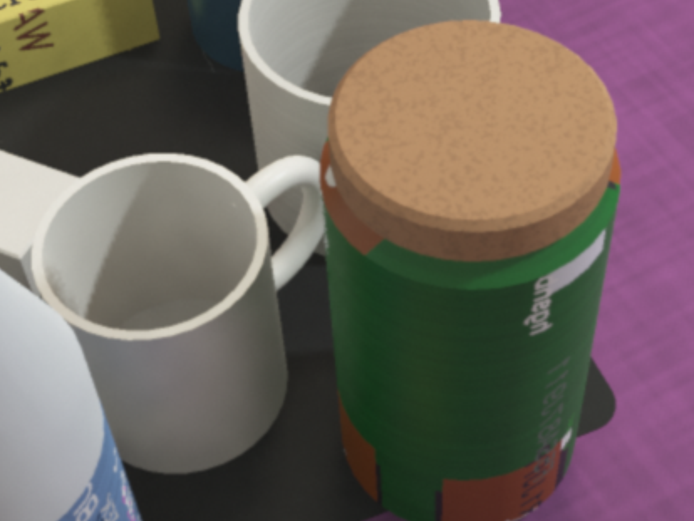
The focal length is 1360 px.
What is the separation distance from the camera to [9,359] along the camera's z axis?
0.28 m

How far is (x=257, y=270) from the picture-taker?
15.71 inches

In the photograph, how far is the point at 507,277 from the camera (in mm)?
323

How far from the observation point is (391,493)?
1.375ft

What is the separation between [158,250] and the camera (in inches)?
18.18

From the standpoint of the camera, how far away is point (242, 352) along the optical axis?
41.2cm

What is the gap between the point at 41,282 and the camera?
1.312 feet

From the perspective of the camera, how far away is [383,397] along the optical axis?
1.237ft

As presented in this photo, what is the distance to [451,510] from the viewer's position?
413 mm

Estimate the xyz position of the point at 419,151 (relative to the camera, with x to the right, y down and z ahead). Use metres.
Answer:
(0.017, -0.026, 0.323)
